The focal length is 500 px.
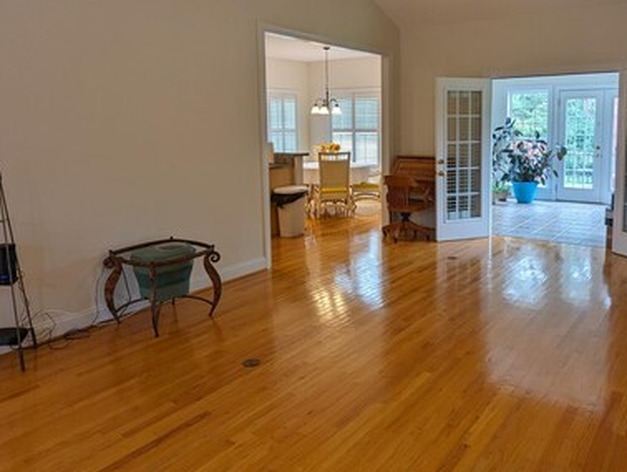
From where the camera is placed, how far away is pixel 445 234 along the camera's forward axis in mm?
6209

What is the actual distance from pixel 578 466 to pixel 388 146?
512 cm

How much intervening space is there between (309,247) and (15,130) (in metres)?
3.45

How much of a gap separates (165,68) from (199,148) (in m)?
0.72

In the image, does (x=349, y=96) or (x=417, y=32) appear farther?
(x=349, y=96)

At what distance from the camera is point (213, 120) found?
4.52m

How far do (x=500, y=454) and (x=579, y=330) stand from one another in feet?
5.17

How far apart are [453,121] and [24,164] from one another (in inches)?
177

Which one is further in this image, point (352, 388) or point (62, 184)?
point (62, 184)

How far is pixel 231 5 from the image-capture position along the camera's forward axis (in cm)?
443

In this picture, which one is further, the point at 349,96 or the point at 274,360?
the point at 349,96

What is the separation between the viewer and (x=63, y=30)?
346cm

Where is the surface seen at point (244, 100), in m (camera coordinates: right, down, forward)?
(-0.63, -1.29, 4.74)

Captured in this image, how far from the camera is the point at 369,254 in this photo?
576 cm

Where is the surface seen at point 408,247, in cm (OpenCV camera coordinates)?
(116, 13, 599)

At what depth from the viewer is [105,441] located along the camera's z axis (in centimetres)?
260

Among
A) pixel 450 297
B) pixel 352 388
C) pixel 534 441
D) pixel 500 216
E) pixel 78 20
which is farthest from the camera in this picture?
pixel 500 216

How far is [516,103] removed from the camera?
927 centimetres

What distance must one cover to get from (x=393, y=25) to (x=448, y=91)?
1.37 m

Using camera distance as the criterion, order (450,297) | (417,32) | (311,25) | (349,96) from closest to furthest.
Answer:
(450,297) < (311,25) < (417,32) < (349,96)

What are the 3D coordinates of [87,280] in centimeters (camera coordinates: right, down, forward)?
(-158, 29, 390)

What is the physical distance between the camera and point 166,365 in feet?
10.9

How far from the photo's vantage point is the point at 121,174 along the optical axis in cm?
396
